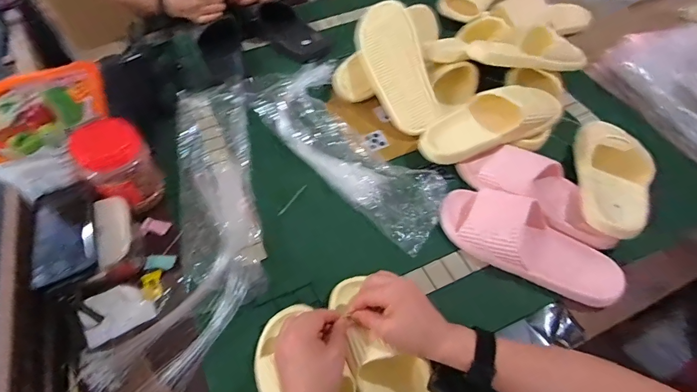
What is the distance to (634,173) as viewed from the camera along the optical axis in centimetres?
66.2

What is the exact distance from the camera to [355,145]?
2.163ft

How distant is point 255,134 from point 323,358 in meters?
0.427

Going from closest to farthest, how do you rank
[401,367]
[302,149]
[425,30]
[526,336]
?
1. [401,367]
2. [526,336]
3. [302,149]
4. [425,30]

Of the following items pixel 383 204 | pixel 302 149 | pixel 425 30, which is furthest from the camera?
pixel 425 30

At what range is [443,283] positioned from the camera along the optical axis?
56.4 cm

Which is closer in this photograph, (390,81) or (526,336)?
(526,336)

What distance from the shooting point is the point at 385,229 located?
603mm

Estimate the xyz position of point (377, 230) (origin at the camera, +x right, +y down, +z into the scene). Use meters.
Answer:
(0.045, 0.054, 0.605)

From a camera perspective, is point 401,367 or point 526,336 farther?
point 526,336

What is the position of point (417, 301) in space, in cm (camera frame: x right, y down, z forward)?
(8.1, 12.3, 45.4)

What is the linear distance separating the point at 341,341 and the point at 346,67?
0.520 meters

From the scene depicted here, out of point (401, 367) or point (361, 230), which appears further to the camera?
point (361, 230)

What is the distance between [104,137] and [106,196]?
0.086 m

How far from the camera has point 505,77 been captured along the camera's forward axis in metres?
0.738

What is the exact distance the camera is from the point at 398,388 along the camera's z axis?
1.515 feet

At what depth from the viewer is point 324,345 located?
1.403 ft

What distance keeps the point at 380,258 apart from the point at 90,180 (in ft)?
1.426

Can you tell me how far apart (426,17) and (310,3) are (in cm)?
41.5

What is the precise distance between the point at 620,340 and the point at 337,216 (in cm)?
106.3

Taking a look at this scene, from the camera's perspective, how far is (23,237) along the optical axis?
522 mm

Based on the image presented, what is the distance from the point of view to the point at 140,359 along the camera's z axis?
1.666ft

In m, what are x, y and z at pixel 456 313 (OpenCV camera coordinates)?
(0.215, 0.233, 0.768)
